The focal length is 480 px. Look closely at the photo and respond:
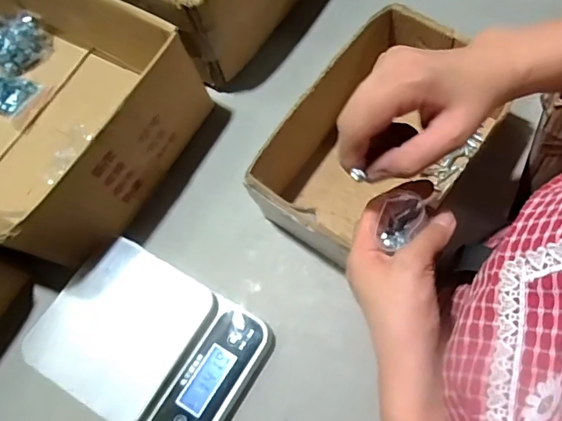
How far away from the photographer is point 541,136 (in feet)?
1.591

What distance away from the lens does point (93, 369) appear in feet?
1.524

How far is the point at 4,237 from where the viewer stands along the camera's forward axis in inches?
17.07

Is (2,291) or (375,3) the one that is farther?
(375,3)

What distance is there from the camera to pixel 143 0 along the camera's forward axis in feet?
1.715

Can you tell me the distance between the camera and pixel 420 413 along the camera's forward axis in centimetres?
28.4

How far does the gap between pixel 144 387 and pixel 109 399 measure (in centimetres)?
3.0

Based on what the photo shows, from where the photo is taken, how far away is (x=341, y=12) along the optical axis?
2.062 ft

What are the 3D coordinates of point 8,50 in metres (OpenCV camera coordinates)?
(-0.323, -0.193, 0.638)

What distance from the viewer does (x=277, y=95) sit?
1.923 ft

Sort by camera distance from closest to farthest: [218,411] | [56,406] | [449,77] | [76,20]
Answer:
1. [449,77]
2. [218,411]
3. [56,406]
4. [76,20]

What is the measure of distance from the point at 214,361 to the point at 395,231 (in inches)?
8.54

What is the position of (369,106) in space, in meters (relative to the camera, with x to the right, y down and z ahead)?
(0.057, -0.066, 0.301)

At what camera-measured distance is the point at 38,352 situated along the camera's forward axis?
1.562 ft

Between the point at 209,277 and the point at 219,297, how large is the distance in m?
0.032

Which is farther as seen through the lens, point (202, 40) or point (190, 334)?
point (202, 40)

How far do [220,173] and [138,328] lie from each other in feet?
0.624

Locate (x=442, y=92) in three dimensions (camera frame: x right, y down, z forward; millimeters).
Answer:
(102, -74, 292)

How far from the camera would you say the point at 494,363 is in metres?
0.245

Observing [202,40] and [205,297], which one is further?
[202,40]

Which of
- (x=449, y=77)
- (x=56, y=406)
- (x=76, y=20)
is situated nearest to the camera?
(x=449, y=77)

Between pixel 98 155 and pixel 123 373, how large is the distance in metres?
0.202

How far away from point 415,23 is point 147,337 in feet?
1.365
